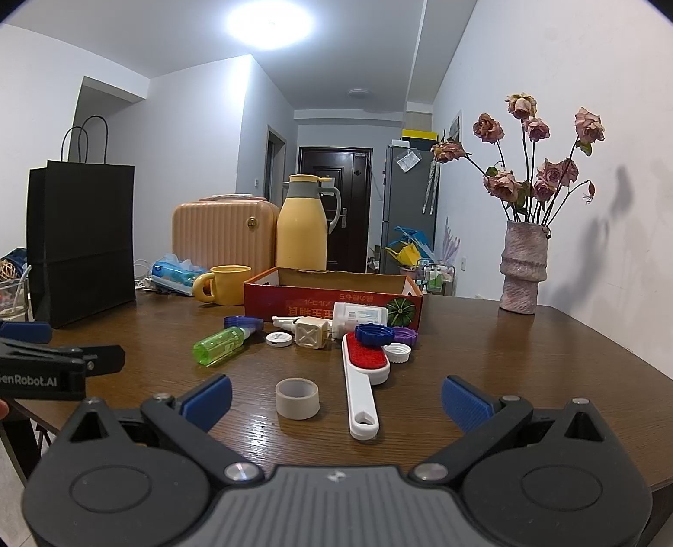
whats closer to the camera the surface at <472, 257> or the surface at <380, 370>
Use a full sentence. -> Of the surface at <472, 257> and the surface at <380, 370>, the lower depth value goes to the surface at <380, 370>.
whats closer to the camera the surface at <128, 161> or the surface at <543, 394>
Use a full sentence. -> Of the surface at <128, 161> and the surface at <543, 394>, the lower depth value goes to the surface at <543, 394>.
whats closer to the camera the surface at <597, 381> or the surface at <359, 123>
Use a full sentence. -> Of the surface at <597, 381> and the surface at <359, 123>, the lower depth value goes to the surface at <597, 381>.
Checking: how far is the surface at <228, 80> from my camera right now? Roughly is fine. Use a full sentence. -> The distance from the camera to the surface at <228, 80> is 2.8 m.
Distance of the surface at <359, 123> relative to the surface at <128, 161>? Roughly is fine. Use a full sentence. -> Measured in 3D, the distance from the surface at <128, 161> to the surface at <359, 123> is 3.4 m.
